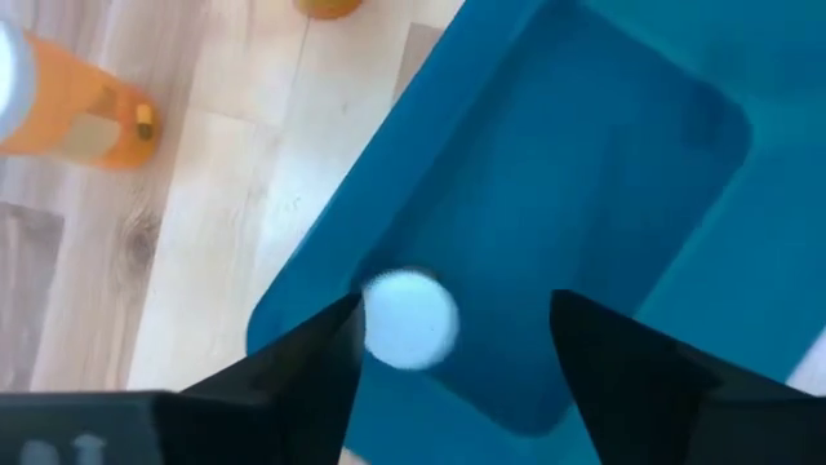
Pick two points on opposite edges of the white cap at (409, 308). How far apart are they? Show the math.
True size ≈ 2.9 cm
Endpoints: (408, 270), (413, 370)
Apparent size = √((413 − 408)² + (370 − 270)²) = 100 px
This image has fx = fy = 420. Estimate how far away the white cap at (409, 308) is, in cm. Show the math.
Distance = focal length × true size / apparent size = 420 × 2.9 / 100 = 12.2 cm
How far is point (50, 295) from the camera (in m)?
0.19
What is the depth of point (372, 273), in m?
0.18
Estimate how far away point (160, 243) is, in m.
0.19
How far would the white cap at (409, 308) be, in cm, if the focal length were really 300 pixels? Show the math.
Distance = focal length × true size / apparent size = 300 × 2.9 / 100 = 8.7 cm
